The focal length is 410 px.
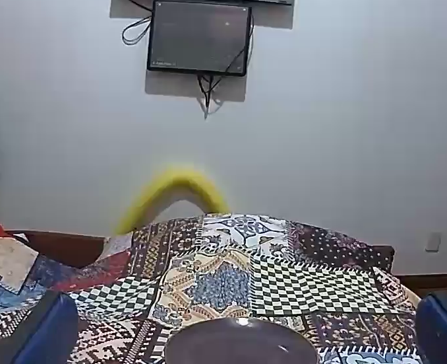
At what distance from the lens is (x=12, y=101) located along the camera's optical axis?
1610mm

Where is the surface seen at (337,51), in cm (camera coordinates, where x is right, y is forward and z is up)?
(47.9, 160.7, 55.1)

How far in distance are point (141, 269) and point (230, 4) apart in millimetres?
1135

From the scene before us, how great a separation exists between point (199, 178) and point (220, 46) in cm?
55.5

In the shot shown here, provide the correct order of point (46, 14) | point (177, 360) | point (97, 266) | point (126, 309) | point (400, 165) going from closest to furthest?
point (177, 360) → point (126, 309) → point (97, 266) → point (46, 14) → point (400, 165)

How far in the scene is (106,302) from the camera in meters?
0.652

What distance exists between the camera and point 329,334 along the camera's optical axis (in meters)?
0.563

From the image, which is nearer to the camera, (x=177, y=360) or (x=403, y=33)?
(x=177, y=360)

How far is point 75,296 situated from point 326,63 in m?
1.376

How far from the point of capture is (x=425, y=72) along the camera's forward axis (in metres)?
1.632

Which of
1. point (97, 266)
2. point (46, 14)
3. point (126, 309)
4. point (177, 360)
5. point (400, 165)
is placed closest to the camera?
point (177, 360)

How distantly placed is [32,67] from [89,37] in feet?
0.946

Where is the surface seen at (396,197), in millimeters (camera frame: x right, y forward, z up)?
(806, 1773, -72)

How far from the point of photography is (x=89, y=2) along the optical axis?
1534 millimetres

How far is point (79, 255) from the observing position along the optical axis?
1106mm

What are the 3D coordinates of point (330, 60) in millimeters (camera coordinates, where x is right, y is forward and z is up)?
(447, 1615, 512)

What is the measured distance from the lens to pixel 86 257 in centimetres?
110.4

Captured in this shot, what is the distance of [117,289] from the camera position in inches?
27.24

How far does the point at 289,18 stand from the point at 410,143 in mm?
787

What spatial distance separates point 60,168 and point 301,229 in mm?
1189

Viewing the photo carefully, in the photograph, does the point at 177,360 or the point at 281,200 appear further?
the point at 281,200

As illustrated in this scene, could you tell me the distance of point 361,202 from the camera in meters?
1.774

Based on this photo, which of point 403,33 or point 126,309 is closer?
point 126,309
